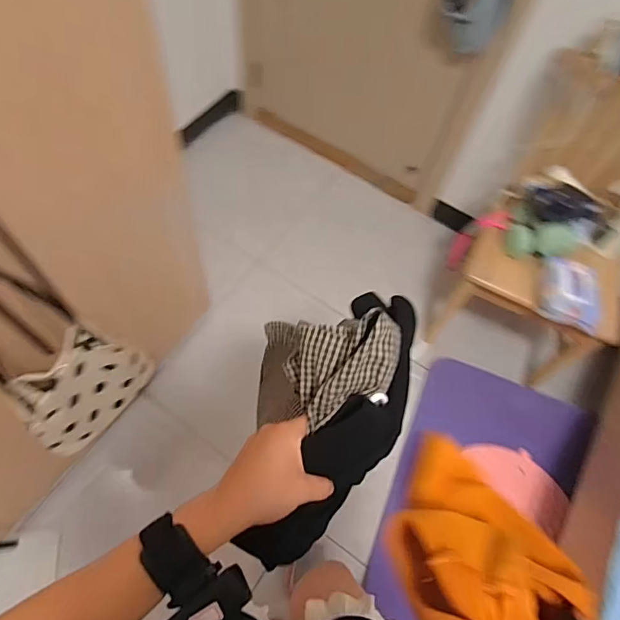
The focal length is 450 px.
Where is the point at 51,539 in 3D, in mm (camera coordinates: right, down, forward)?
(-686, 607, 1205)

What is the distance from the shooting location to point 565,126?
3.765 ft

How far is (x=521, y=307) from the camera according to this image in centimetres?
123.6

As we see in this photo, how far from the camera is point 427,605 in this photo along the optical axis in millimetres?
329

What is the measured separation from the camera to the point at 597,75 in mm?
1028

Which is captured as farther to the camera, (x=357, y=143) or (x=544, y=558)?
(x=357, y=143)

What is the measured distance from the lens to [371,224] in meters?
1.63

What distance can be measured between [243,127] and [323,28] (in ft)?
1.52

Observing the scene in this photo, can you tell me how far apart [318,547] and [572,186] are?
46.02 inches

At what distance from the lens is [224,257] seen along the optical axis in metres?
1.58

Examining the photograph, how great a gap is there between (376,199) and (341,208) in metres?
0.13

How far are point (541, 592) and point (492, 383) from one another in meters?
1.07

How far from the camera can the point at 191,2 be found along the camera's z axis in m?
1.44

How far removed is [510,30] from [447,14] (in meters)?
0.17

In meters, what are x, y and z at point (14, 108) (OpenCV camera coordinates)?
(-0.422, -0.289, 0.616)

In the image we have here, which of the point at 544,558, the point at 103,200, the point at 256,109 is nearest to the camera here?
the point at 544,558

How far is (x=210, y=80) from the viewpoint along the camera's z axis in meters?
1.69

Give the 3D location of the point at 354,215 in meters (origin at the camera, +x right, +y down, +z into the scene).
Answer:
(0.161, -0.349, 1.647)

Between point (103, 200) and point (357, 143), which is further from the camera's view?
point (357, 143)

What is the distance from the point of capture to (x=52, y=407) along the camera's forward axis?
0.78 m

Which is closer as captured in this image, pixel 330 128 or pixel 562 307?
pixel 562 307

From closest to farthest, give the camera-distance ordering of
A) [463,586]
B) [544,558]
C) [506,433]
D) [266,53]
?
1. [463,586]
2. [544,558]
3. [506,433]
4. [266,53]

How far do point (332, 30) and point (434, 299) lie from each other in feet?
3.18
